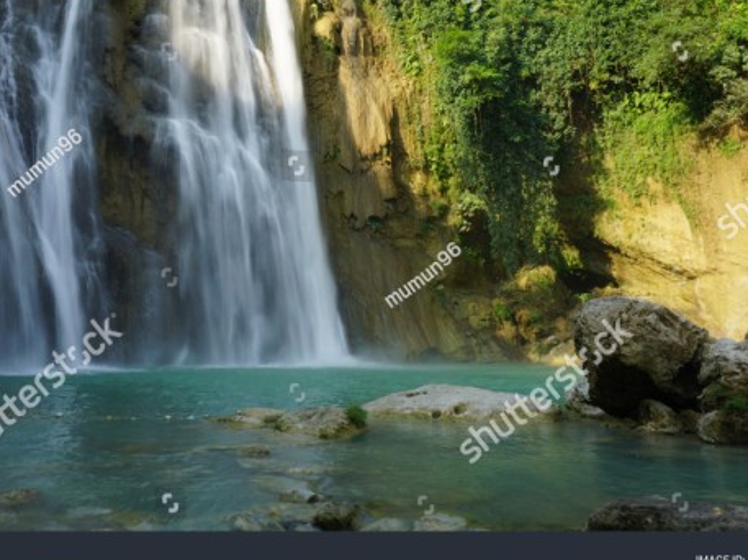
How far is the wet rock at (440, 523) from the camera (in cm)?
584.4
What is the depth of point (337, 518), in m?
5.676
